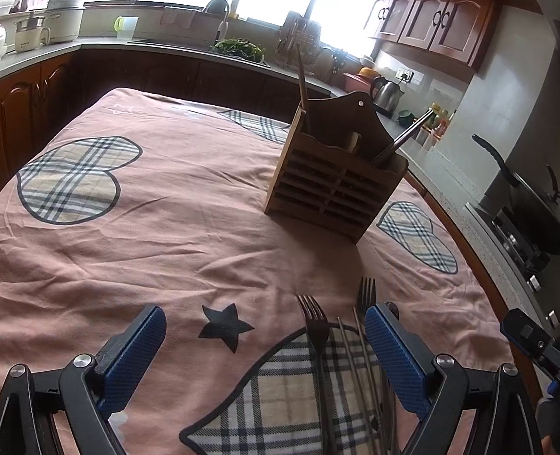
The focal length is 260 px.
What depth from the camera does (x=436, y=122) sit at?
1.175 meters

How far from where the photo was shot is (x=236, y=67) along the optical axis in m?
1.167

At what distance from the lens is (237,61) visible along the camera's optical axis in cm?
114.0

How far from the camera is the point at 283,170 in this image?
310mm

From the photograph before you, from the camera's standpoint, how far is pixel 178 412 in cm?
13.9

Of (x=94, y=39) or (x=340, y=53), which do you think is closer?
(x=94, y=39)

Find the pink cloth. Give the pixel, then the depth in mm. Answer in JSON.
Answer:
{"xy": [147, 251], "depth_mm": 226}

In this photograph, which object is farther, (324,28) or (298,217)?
(324,28)

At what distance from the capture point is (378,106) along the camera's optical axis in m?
1.428

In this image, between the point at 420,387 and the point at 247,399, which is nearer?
the point at 420,387

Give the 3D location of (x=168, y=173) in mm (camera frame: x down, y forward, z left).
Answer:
(-72, 326, 147)

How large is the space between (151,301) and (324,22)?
7.362ft

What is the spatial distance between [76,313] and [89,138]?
0.306 metres

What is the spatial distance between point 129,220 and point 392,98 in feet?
5.304

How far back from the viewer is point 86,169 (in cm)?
27.5

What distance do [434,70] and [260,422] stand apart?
1824mm

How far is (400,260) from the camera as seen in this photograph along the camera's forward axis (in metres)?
0.378

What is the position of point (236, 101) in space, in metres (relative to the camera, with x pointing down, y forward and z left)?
(-0.677, 1.300, 0.226)
